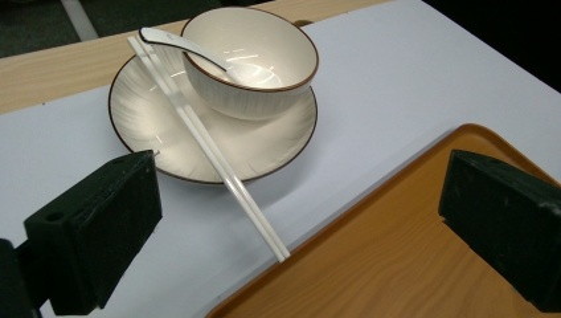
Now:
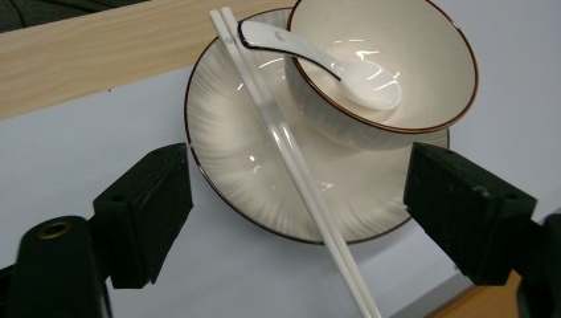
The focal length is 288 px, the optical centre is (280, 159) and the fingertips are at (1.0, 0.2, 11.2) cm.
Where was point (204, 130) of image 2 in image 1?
[129, 121]
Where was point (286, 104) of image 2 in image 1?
[195, 101]
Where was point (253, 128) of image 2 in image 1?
[170, 119]
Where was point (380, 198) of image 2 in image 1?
[272, 157]
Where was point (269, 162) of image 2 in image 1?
[184, 141]
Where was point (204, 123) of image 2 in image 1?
[128, 117]
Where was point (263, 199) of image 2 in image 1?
[181, 164]
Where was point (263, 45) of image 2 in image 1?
[158, 41]
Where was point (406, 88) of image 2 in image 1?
[281, 77]
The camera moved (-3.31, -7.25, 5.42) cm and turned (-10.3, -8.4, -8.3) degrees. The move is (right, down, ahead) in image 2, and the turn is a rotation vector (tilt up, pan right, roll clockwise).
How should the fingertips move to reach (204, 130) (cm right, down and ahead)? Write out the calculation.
In image 1: (129, 121)
Lens distortion: small
Without the rotation = (129, 121) rotated by (10.3, 8.4, 8.3) degrees = (184, 52)
Shift in y = 52 - 130 = -78 px
Pixels from centre = 52 - 159 = -107 px
Depth = (focal length * move down - pixels from centre * move ahead) / shift = (288 * (-7.25) - (-107) * 5.42) / (-78) = (-2088 - (-579.94)) / (-78) = -1508.06 / (-78) = 19.3 cm
Right of the camera = (x - centre x) * depth / focal length = (204 - 280) * 19.3 / 288 = -5.1 cm
Down from the camera = (y - centre y) * depth / focal length = (130 - 159) * 19.3 / 288 = -1.9 cm
Offset = (right, down, depth) - fingertips = (-5.1, -1.9, 19.3) - (1.0, 0.2, 11.2) = (-6.1, -2.1, 8.1) cm
If I closed now, would that point be between the fingertips? no
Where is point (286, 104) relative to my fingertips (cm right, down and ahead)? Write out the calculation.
In image 1: (195, 101)
Lens distortion: small
Without the rotation = (195, 101) rotated by (10.3, 8.4, 8.3) degrees = (249, 38)
Shift in y = 38 - 104 = -66 px
Pixels from centre = 38 - 159 = -121 px
Depth = (focal length * move down - pixels from centre * move ahead) / shift = (288 * (-7.25) - (-121) * 5.42) / (-66) = (-2088 - (-655.82)) / (-66) = -1432.18 / (-66) = 21.7 cm
Right of the camera = (x - centre x) * depth / focal length = (286 - 280) * 21.7 / 288 = 0.5 cm
Down from the camera = (y - centre y) * depth / focal length = (104 - 159) * 21.7 / 288 = -4.1 cm
Offset = (right, down, depth) - fingertips = (0.5, -4.1, 21.7) - (1.0, 0.2, 11.2) = (-0.5, -4.3, 10.5) cm
If I closed now, would that point be between the fingertips? no
